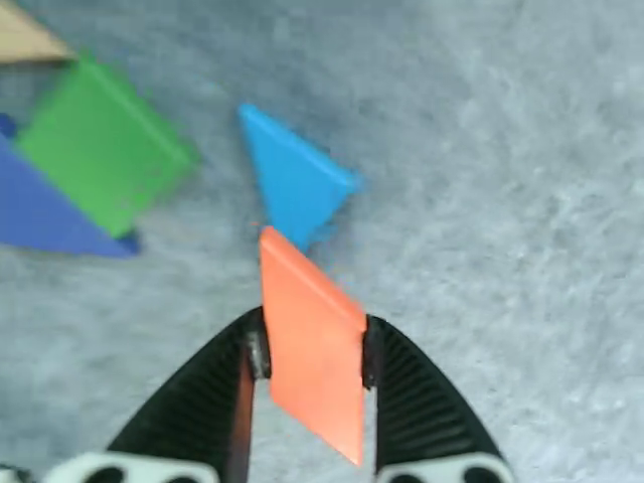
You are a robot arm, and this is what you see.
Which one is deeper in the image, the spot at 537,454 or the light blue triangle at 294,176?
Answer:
The spot at 537,454
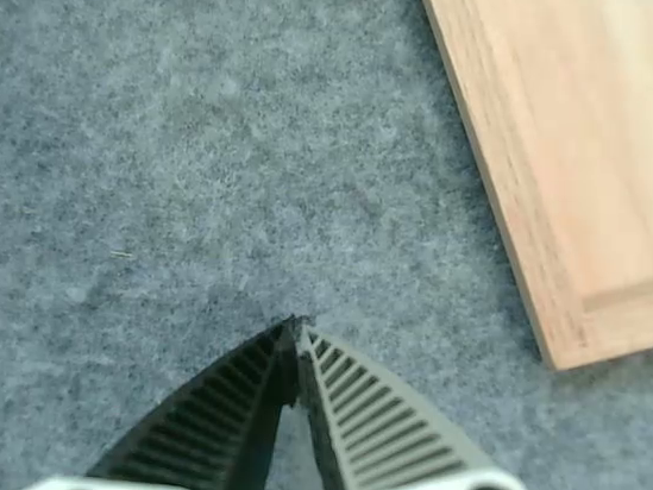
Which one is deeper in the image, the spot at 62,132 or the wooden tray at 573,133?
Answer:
The spot at 62,132
